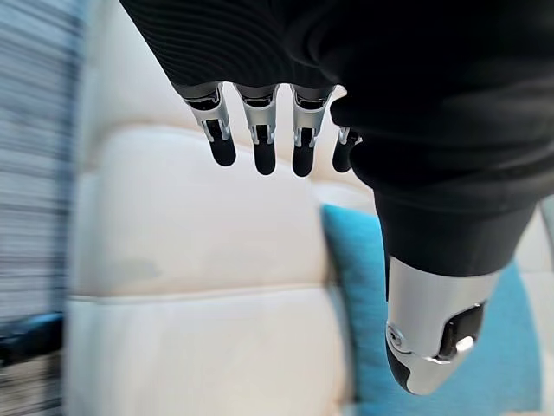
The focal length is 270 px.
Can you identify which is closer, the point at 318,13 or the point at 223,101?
the point at 318,13

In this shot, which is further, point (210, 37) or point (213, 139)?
point (213, 139)

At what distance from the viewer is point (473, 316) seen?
0.062 m

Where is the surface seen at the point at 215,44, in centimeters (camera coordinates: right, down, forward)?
(-1.9, -4.9, 7.4)

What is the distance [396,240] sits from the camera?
0.200 ft

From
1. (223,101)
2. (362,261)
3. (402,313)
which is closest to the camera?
(402,313)

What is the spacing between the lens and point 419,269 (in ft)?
0.196

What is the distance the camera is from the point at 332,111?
64 millimetres

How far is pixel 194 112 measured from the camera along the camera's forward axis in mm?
136

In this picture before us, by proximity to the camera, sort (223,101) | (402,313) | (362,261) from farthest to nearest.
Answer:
1. (362,261)
2. (223,101)
3. (402,313)

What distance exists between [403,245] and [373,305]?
38.3 cm

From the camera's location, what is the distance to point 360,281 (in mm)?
409

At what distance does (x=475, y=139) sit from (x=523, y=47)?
0.013 metres

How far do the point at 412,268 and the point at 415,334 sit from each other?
0.016m

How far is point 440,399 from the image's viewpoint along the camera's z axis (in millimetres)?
377

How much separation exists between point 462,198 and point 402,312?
0.104 feet

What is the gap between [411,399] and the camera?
37.4 centimetres

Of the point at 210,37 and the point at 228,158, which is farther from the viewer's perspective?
the point at 228,158

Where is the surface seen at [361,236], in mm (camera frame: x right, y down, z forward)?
(125, 21, 430)

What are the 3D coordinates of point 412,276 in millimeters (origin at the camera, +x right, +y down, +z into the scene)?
(29, 12, 62)

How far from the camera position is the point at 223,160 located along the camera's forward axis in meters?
0.184

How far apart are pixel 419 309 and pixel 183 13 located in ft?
0.292

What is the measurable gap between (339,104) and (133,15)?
5.7 cm
